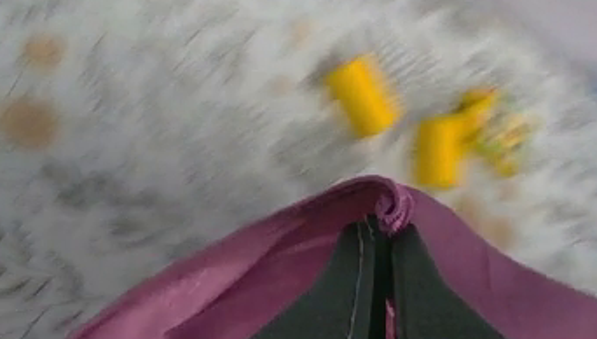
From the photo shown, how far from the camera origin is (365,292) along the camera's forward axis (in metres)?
0.103

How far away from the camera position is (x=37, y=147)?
0.403m

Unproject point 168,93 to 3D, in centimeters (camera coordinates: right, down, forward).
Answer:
(-7.3, -4.4, 44.7)

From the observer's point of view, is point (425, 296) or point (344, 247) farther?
point (344, 247)

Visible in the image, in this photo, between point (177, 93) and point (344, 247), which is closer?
point (344, 247)

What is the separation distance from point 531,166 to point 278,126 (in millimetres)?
250

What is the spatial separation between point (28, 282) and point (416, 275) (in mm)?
322

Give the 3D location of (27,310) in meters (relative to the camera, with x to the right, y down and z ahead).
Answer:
(-0.131, 0.068, 0.390)

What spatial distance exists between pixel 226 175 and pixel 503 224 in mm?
246

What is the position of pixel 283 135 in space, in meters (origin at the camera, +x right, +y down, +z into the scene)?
(-0.008, -0.022, 0.488)

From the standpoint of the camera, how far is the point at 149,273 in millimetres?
425

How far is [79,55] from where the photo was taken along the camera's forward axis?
422 mm

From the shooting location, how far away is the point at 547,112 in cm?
64.4

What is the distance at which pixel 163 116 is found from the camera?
1.454 ft

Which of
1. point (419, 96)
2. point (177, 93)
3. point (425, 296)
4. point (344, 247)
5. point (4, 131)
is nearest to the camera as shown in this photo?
point (425, 296)

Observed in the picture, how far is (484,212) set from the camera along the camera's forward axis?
579mm

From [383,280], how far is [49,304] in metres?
0.319

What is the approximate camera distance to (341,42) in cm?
52.4

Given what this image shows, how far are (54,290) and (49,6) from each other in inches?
5.90

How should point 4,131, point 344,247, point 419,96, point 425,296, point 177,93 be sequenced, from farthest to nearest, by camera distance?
1. point 419,96
2. point 177,93
3. point 4,131
4. point 344,247
5. point 425,296

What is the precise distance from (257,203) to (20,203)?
5.34 inches

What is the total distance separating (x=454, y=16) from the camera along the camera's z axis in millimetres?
594
